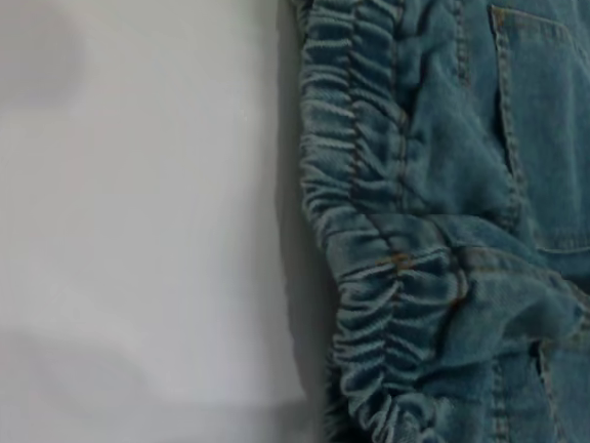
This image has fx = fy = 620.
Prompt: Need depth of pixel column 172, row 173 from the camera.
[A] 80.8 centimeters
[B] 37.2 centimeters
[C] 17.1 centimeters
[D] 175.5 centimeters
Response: [C]

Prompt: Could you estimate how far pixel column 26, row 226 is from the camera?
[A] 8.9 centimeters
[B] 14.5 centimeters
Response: [B]

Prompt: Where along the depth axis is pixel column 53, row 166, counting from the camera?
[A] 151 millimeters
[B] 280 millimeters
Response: [A]

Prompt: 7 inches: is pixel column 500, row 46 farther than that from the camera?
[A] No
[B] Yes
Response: [B]

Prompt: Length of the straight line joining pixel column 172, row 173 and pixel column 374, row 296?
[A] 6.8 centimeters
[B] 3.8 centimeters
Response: [A]

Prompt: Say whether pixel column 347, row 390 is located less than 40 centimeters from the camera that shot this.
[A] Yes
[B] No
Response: [A]

